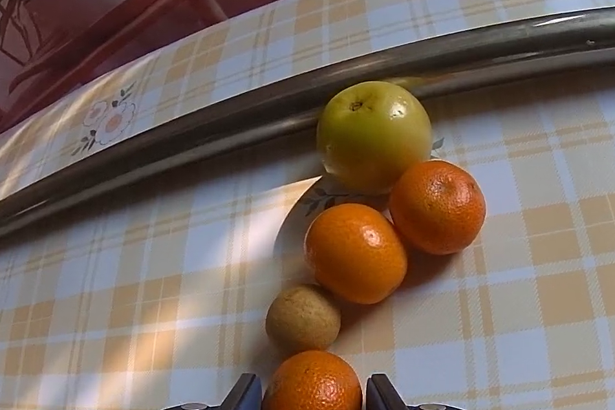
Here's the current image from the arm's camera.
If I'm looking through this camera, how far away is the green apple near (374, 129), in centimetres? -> 17.6 centimetres
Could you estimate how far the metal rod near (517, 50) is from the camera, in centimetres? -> 18.2 centimetres
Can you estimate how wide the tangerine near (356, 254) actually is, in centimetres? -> 3.8 centimetres
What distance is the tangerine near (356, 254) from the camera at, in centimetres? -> 16.8 centimetres
